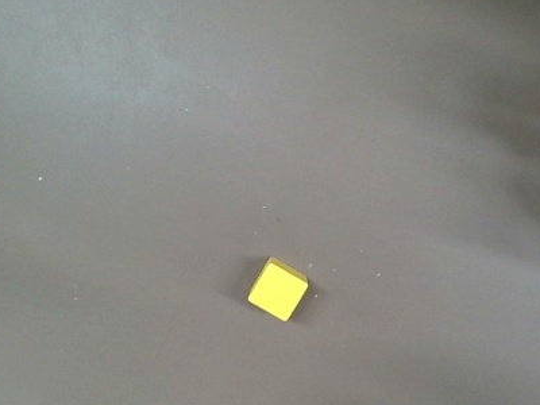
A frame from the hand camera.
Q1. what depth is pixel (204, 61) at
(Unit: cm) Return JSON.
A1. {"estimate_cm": 60.8}

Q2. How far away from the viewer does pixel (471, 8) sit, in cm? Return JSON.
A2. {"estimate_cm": 58.8}

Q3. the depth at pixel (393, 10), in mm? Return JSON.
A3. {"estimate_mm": 593}

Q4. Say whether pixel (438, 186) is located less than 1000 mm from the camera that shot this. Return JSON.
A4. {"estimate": true}

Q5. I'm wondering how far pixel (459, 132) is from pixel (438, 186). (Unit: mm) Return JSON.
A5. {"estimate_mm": 65}

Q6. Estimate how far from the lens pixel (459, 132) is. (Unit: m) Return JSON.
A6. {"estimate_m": 0.594}

